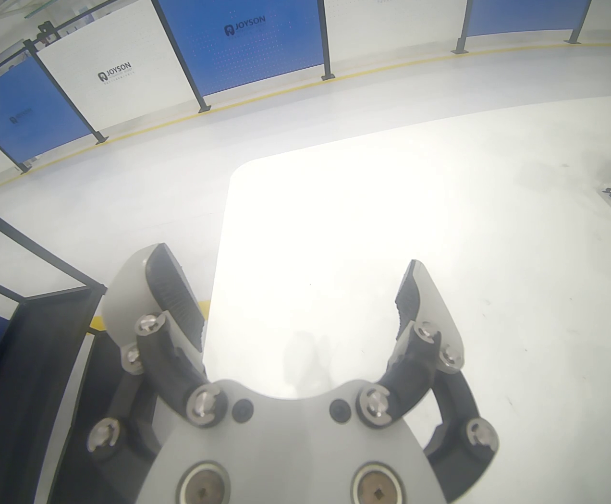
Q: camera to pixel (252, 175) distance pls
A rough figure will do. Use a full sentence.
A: The photo places pixel (252, 175) at a depth of 0.4 m.
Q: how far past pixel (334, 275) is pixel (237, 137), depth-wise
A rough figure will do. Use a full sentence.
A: The distance from the camera to pixel (237, 137) exceeds that to pixel (334, 275) by 1.8 m.
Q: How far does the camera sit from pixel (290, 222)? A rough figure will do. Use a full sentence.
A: The camera depth at pixel (290, 222) is 0.3 m.
